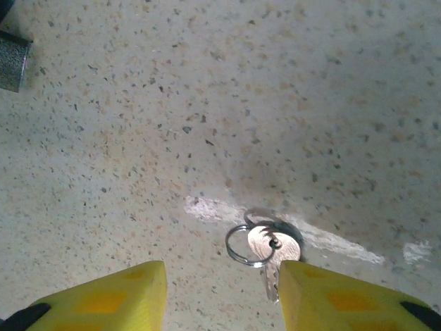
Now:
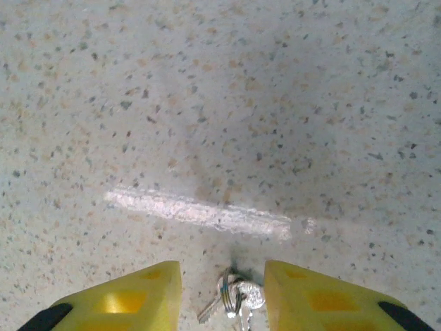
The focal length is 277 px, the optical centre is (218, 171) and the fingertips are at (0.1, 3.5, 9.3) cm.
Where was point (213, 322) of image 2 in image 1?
out of view
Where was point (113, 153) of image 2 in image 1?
[176, 173]
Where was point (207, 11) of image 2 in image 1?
[257, 38]
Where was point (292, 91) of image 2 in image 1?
[348, 108]
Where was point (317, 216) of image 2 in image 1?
[385, 244]
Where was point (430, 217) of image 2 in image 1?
out of view
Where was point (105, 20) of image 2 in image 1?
[169, 57]
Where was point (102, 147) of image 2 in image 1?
[168, 168]
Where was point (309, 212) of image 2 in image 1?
[375, 239]
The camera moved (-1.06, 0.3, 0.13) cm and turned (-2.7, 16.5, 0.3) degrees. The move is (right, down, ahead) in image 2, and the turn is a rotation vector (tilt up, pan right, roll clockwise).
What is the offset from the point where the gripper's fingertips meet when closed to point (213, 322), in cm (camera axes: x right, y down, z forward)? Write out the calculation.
Same point in image 1: out of view, so can't triangulate
Depth ≈ 14.1 cm
Right of the camera = (x - centre x) × depth / focal length = (213 - 218) × 14.1 / 277 = -0.3 cm
Down from the camera = (y - centre y) × depth / focal length = (322 - 171) × 14.1 / 277 = 7.7 cm
From the fingertips = (right, down, depth) - fingertips = (-0.3, 7.7, 14.1) - (0.1, 3.5, 9.3) = (-0.4, 4.2, 4.8) cm
Would closing now pinch that exact spot? no
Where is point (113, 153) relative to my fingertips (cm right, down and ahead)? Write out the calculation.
Same point in image 1: (176, 173)
Lens distortion: small
Without the rotation = (176, 173) rotated by (2.7, -16.5, -0.3) degrees = (88, 160)
Parallax in x = 88 - 113 = -25 px
Pixels from centre = 88 - 218 = -130 px
Depth = (focal length × move right - pixels from centre × move ahead) / parallax = (277 × (-1.06) - (-130) × 0.13) / (-25) = (-293.62 - (-16.9)) / (-25) = -276.72 / (-25) = 11.1 cm
Right of the camera = (x - centre x) × depth / focal length = (113 - 218) × 11.1 / 277 = -4.2 cm
Down from the camera = (y - centre y) × depth / focal length = (153 - 171) × 11.1 / 277 = -0.7 cm
From the fingertips = (right, down, depth) - fingertips = (-4.2, -0.7, 11.1) - (0.1, 3.5, 9.3) = (-4.3, -4.2, 1.8) cm
Would closing now pinch that exact spot? no
